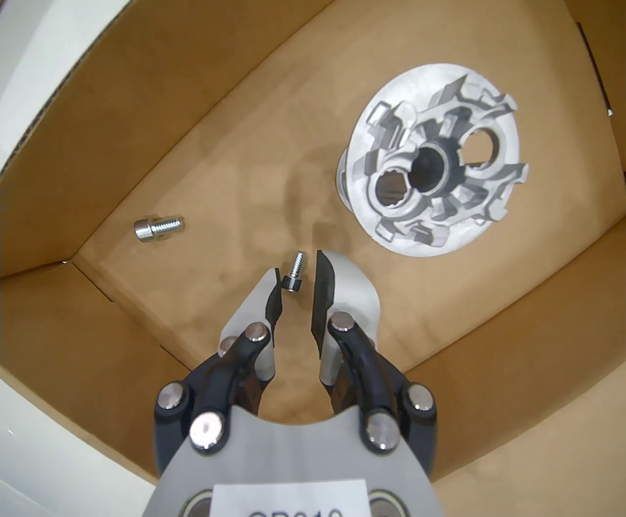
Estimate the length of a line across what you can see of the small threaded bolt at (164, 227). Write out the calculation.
Physical span ≈ 2.5 cm
Endpoints: (134, 231), (184, 226)
Apparent span = √((184 - 134)² + (231 - 226)²) = 50 px
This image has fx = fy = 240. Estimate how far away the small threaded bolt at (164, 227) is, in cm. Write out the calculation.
Depth = focal length · physical span / apparent span = 240 · 2.5 / 50 = 12.0 cm
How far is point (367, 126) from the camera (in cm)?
6.9
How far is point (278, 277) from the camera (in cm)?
11.7
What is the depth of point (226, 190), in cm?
12.4
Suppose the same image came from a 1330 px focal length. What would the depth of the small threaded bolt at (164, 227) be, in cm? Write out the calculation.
Depth = focal length · physical span / apparent span = 1330 · 2.5 / 50 = 66.5 cm
